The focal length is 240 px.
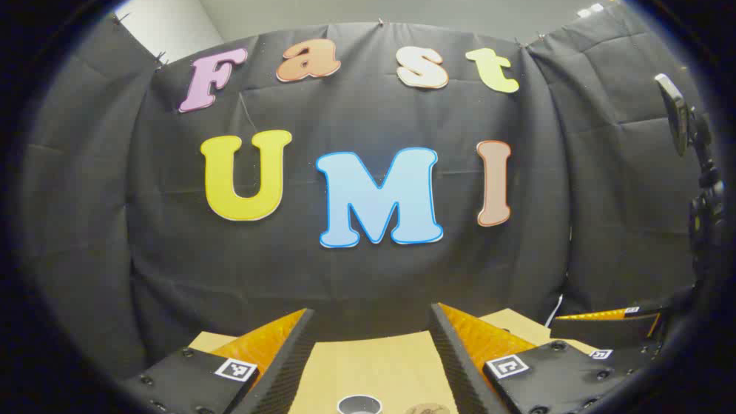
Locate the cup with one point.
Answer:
(359, 408)

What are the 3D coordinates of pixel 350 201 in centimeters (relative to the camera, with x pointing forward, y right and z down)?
(76.0, -5.7, -1.9)

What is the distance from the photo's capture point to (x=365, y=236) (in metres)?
0.762

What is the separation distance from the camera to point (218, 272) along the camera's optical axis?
740 mm

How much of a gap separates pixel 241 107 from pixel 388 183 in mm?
670

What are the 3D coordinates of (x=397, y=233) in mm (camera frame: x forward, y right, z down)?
(762, 97, 99)

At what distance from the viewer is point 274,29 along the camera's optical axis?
0.783 m

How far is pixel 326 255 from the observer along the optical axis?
2.491ft

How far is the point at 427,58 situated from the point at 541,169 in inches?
27.61

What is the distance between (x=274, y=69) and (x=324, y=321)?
113.4 cm

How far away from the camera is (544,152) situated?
765 mm

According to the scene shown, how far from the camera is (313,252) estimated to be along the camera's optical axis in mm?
759

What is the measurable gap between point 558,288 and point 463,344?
113.8cm

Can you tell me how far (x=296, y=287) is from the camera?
2.464 feet

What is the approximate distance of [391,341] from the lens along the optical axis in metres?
0.718
